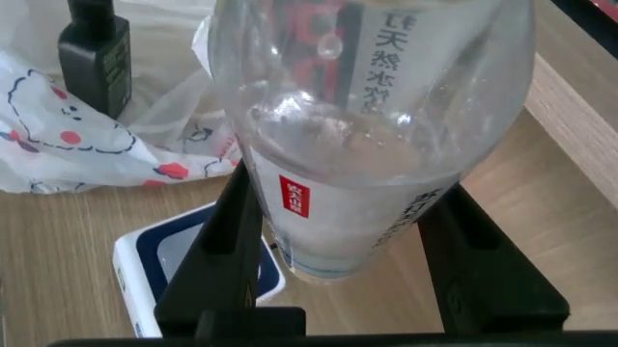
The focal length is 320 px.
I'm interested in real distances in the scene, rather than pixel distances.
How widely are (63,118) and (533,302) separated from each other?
0.322 m

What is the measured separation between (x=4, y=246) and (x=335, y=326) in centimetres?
29.8

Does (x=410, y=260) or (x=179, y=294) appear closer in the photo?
(x=179, y=294)

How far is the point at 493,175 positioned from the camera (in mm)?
381

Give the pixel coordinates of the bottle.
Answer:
(372,125)

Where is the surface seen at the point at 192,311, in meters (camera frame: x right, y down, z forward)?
(-0.024, 0.030, 0.065)

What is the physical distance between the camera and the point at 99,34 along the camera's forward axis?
0.871 ft

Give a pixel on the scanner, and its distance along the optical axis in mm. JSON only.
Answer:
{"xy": [193, 280], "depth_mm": 71}

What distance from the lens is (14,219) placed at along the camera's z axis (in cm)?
26.0

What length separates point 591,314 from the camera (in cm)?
32.6

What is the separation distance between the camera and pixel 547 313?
6.5cm

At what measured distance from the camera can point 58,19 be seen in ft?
1.092

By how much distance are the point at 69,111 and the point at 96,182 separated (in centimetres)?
6.3

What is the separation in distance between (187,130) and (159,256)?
0.175m

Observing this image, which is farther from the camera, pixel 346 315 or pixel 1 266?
pixel 346 315

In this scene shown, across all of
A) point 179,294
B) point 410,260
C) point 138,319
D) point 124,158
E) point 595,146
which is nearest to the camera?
point 179,294

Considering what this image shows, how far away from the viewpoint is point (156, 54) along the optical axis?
15.73 inches

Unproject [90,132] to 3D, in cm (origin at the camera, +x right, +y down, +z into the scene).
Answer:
(-18.5, -3.3, 26.5)

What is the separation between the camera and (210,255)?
0.077 metres
